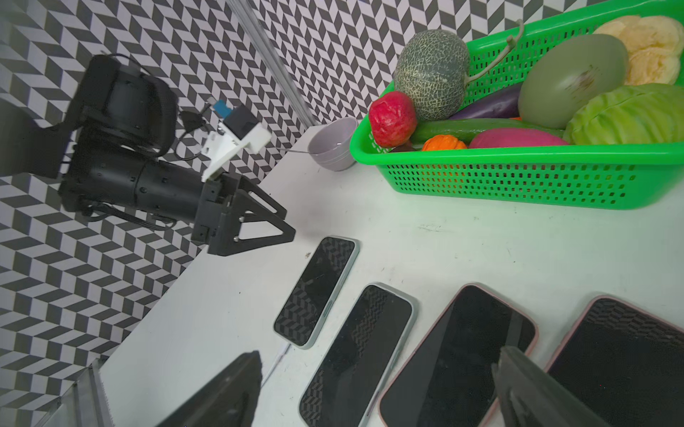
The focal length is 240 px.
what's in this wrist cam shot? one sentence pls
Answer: A white table with four phones lying in a row, a green basket of fruit and vegetables, a small grayish bowl, and a second black robot arm on the left, with patterned walls behind.
How much distance lies between the surface at column 119, row 305 and the pink-cased phones @ column 455, row 343, point to point?
Answer: It's about 65.3 centimetres.
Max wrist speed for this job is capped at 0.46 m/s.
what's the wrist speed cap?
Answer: 0.46 m/s
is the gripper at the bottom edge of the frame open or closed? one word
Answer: Open
camera-to-surface at column 119, row 305 minus camera-to-pink-cased phones @ column 455, row 343?
Answer: The surface at column 119, row 305 sits 28.9 centimetres further back.
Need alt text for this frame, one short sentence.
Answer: Robot wrist view of phones and a green produce basket on a white table.
